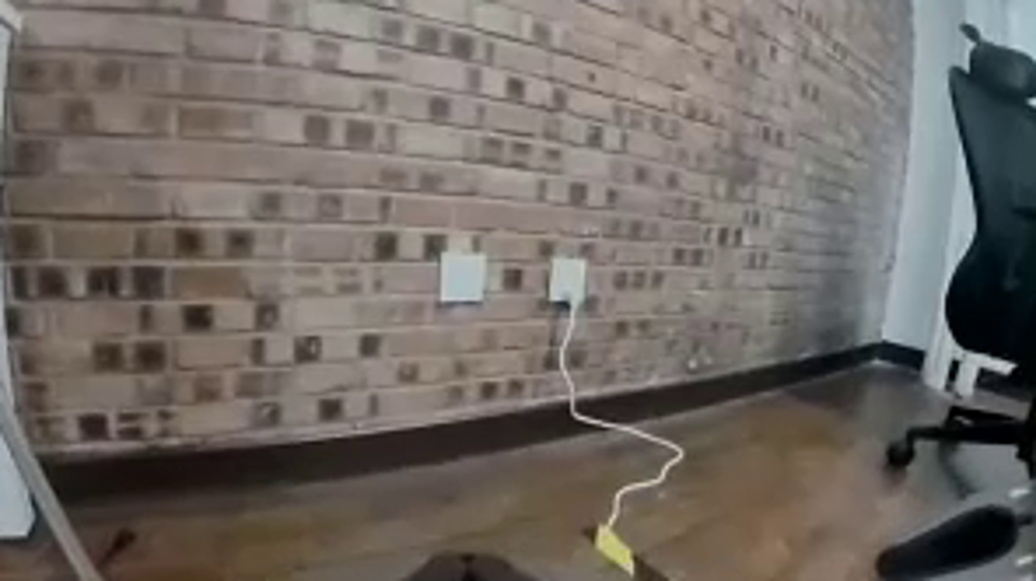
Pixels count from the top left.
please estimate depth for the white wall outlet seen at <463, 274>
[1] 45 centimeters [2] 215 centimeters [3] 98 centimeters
3
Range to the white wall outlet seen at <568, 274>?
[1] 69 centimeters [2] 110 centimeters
2
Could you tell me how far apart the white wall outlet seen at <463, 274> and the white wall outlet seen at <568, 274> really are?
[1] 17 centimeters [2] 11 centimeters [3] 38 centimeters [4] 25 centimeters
4
